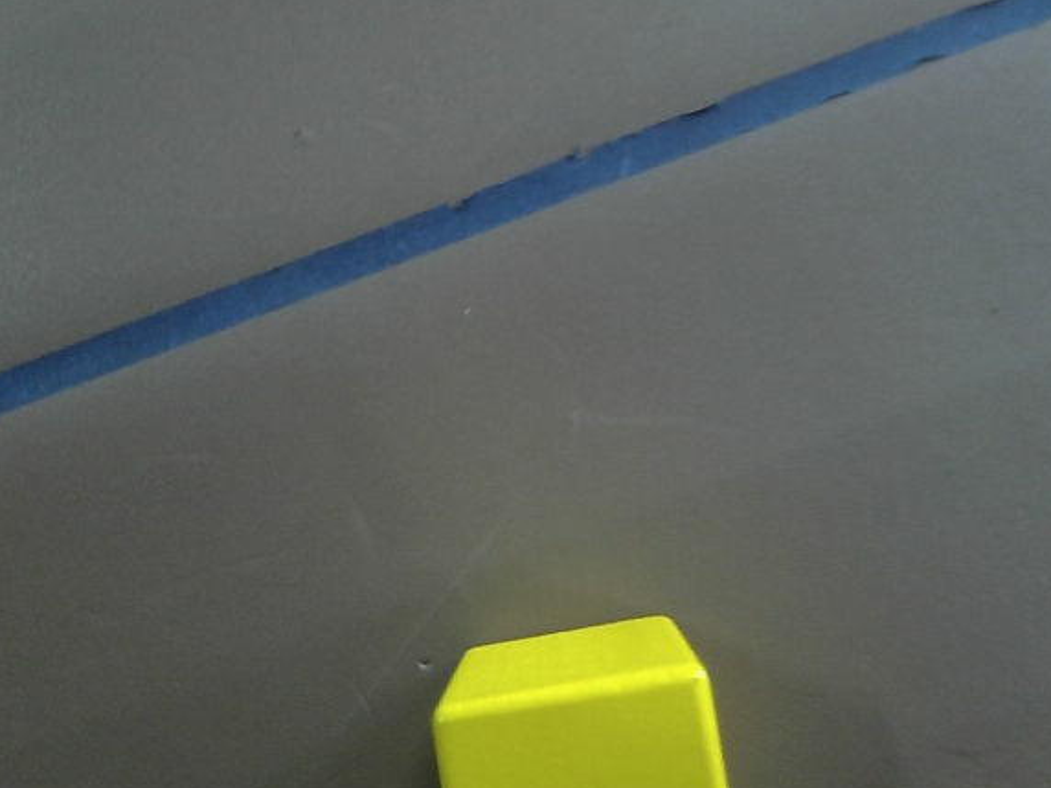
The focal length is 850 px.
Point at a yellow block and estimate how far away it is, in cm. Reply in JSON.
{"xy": [581, 750], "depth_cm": 15.0}
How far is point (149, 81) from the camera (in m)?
0.206
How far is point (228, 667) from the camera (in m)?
0.199
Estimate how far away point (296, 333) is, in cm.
20.3
